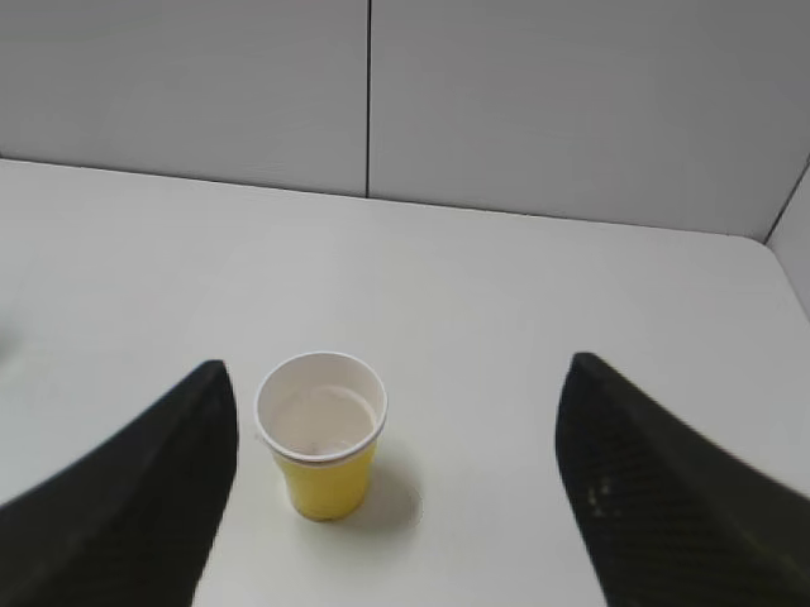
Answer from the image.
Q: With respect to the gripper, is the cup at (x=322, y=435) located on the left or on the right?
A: Left.
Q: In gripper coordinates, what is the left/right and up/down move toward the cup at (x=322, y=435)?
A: Left: 0.046 meters; down: 0.175 meters.
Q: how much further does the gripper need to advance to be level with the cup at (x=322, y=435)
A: Approx. 0.214 meters.
